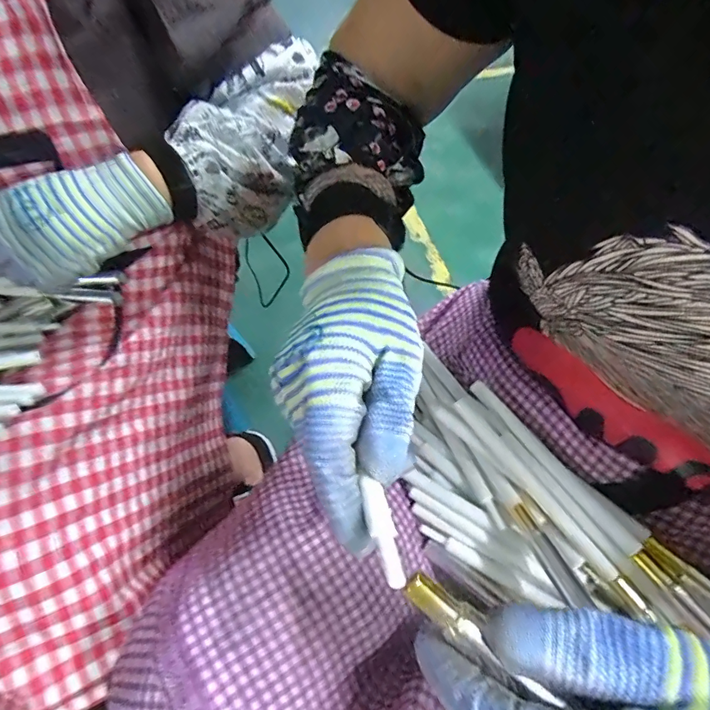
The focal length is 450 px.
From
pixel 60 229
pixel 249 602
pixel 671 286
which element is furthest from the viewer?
pixel 60 229

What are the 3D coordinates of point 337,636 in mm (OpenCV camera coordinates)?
(-10, 160, 254)

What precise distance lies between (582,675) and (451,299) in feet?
1.035

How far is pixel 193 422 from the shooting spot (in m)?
0.503

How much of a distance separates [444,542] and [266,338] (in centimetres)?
59.9

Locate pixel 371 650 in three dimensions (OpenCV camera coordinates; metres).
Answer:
(0.010, 0.175, 0.264)

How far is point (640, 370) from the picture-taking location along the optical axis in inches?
7.82

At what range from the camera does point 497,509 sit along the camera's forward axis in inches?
11.63

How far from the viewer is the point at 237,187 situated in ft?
1.329

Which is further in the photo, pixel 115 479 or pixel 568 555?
pixel 115 479

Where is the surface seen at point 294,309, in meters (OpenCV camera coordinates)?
(-0.114, -0.086, 0.839)

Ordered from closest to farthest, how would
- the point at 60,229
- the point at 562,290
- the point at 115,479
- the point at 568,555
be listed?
1. the point at 562,290
2. the point at 568,555
3. the point at 60,229
4. the point at 115,479

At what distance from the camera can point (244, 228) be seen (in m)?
0.451

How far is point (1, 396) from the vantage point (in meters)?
0.365

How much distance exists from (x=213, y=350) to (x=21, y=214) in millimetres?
237

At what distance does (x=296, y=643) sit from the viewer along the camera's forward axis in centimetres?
24.4

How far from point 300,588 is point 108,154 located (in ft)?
1.312

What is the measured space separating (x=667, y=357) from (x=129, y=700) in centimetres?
30.9

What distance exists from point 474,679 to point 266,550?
0.147 metres

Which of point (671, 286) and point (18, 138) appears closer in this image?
point (671, 286)

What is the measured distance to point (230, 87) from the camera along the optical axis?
0.407m

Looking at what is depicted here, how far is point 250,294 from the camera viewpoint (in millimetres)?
762

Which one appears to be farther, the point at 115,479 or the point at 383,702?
the point at 115,479
